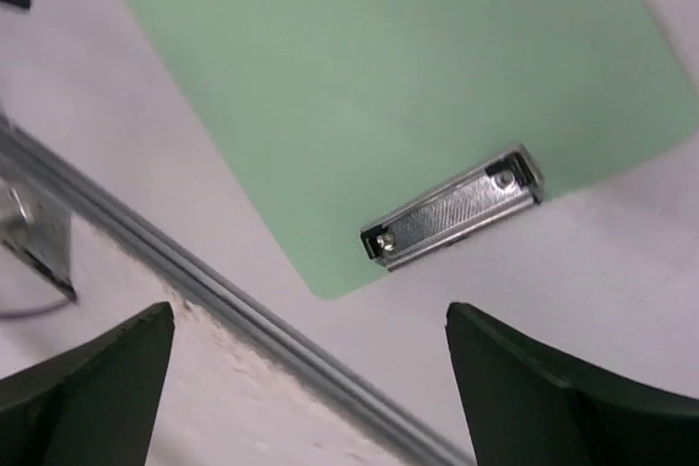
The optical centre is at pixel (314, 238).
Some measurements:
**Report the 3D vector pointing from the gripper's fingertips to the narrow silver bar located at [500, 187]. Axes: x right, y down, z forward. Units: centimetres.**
(9.0, -4.8, 7.9)

